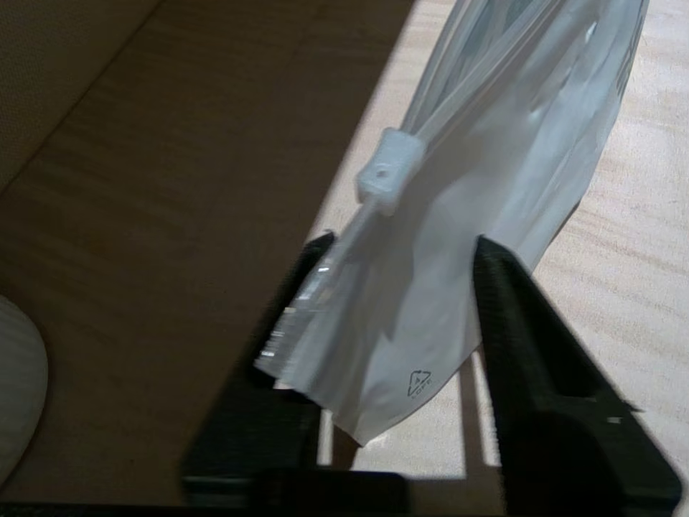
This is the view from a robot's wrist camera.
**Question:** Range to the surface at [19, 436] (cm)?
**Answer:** 15.8 cm

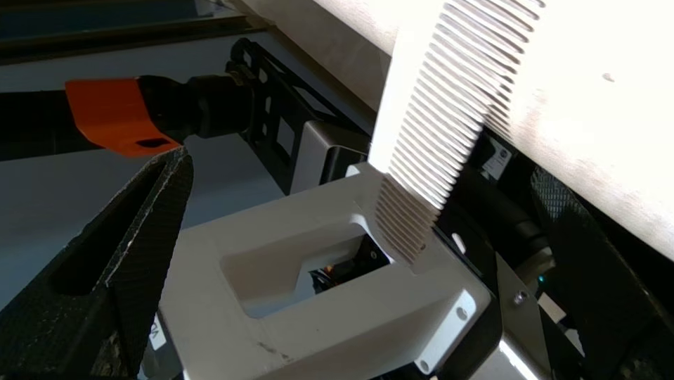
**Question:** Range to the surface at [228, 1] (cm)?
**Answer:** 195.0 cm

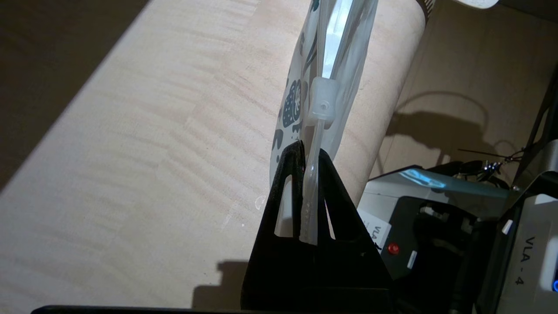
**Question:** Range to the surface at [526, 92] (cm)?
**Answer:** 108.3 cm

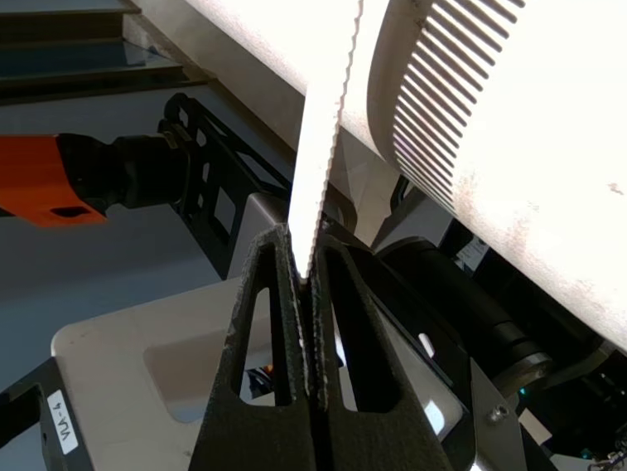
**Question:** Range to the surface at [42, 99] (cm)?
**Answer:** 165.8 cm

